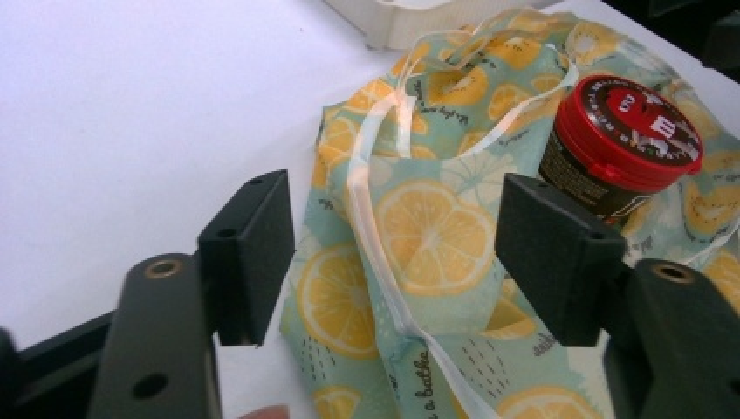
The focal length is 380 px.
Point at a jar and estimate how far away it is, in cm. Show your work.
Location: (625, 145)
Endpoints: (559, 106), (669, 184)
Size in the image = √((669 - 559)² + (184 - 106)²) = 135 px
Actual size ≈ 5.9 cm
Distance from the camera = focal length × actual size / size in the image = 380 × 5.9 / 135 = 16.6 cm
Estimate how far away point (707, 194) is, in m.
0.229
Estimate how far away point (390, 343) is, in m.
0.115
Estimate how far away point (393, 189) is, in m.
0.157
